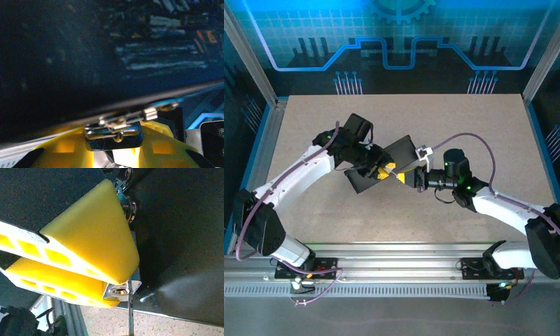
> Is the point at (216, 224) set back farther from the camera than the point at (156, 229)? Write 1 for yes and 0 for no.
0
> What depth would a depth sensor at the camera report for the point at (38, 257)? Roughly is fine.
Looks like 0.09 meters.
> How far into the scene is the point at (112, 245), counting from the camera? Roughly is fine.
Looks like 0.09 meters.
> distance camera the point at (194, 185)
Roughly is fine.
Somewhere near 0.08 meters.
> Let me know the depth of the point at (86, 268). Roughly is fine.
0.09 meters or so.
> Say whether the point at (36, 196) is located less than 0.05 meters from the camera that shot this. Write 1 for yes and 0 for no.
0
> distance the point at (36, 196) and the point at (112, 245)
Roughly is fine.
That's roughly 0.03 meters.
